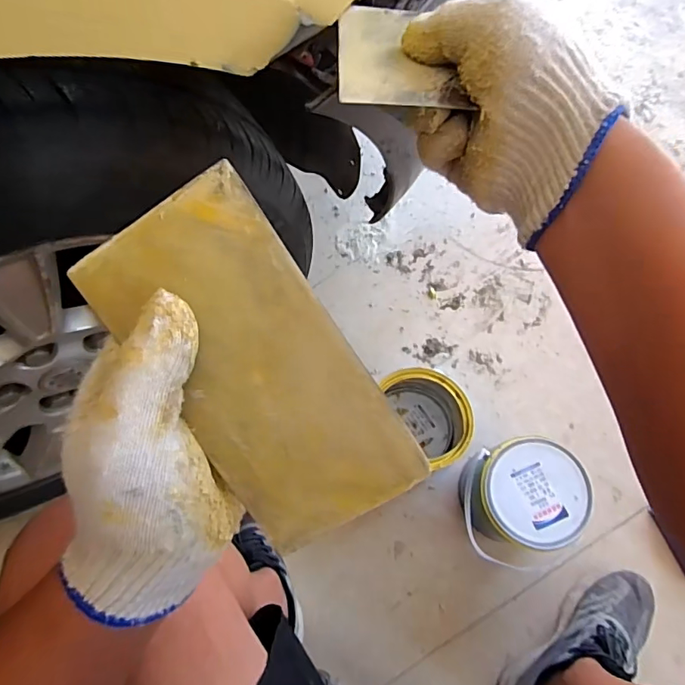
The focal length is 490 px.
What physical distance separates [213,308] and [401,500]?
2.208ft

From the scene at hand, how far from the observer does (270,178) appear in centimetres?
46.7

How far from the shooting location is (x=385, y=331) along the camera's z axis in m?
0.912

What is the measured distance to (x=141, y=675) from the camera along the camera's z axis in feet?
1.040

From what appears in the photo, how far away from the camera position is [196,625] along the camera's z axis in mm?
347

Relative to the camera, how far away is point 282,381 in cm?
21.0

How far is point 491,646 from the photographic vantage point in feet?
2.505

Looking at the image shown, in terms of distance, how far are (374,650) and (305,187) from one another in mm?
853

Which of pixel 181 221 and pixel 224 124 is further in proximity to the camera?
pixel 224 124

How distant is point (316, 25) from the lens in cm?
30.9

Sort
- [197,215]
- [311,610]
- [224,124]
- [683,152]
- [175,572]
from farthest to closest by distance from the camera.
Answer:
[683,152]
[311,610]
[224,124]
[175,572]
[197,215]

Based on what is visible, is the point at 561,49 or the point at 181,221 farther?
the point at 561,49

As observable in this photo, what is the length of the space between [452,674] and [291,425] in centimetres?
74.4

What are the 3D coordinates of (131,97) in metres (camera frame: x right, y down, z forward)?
(-0.149, -0.172, 0.344)

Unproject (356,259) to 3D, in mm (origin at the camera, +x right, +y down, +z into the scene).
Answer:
(27, -162, 956)

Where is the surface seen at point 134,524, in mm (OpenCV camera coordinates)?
(-82, 72, 193)

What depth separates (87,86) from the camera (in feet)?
1.064

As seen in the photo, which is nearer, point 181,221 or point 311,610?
point 181,221

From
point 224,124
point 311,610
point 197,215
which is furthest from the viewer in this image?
point 311,610

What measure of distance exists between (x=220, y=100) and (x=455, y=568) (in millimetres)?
737

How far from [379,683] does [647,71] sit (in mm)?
1318

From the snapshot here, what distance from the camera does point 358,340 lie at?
2.976ft

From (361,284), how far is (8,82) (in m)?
0.687
